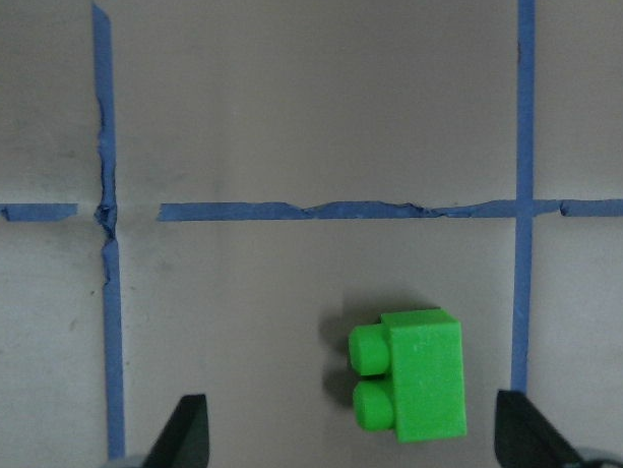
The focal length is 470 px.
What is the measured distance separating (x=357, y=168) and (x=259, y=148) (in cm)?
5.7

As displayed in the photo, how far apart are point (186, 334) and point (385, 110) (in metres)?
0.173

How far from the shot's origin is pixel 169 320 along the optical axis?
0.903ft

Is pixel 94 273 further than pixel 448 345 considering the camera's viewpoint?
Yes

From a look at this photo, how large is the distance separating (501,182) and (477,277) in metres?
0.057

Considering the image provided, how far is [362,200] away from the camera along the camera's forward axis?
10.74 inches

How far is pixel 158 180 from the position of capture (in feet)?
0.879

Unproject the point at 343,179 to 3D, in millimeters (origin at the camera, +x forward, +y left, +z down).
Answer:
(271, -18, -31)

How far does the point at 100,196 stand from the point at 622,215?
30.4 centimetres

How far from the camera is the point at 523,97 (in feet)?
0.887

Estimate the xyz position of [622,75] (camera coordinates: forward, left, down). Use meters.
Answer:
(0.271, -0.180, -0.092)

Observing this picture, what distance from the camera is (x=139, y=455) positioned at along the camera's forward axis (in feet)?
0.924

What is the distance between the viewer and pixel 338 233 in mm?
274

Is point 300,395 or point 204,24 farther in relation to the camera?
point 300,395

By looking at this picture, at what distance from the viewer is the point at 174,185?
0.268m

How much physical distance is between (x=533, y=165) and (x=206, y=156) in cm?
18.8

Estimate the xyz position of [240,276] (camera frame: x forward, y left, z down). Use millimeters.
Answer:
(274, 41, 24)

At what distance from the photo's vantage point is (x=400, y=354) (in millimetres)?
246

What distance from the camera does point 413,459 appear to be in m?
0.288

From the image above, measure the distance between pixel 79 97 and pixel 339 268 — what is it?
0.174 metres

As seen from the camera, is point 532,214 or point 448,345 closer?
point 448,345
